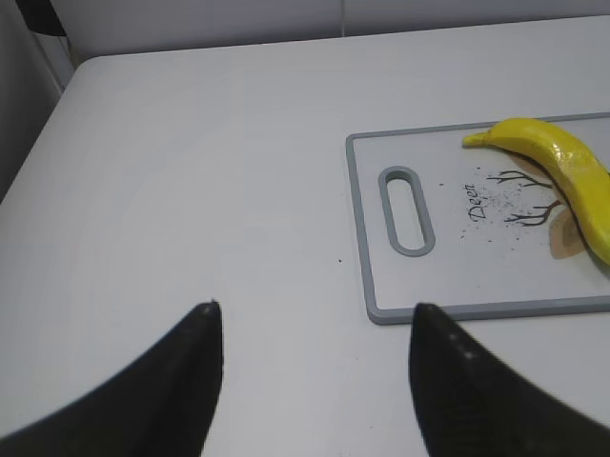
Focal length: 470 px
Who is nearer to the camera, the spot at pixel x=436, y=375 or the spot at pixel x=471, y=173?
the spot at pixel x=436, y=375
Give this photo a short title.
Banana on a cutting board
Depth of the spot at pixel x=255, y=85 from the viewer?
about 60 cm
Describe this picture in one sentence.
A yellow banana rests on a white cutting board with a grey edge and a handle slot, on a plain white surface, with two dark, blurry gripper fingers at the bottom.
Of the spot at pixel x=408, y=253 and the spot at pixel x=313, y=105, which lies nearer to the camera?
the spot at pixel x=408, y=253
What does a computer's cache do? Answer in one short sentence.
It keeps recently or often used data close at hand so it can be reached faster.
Give me the range from the camera to the board located at x=362, y=238.
about 42 cm
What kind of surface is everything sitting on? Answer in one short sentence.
Everything is on a plain, smooth white surface.
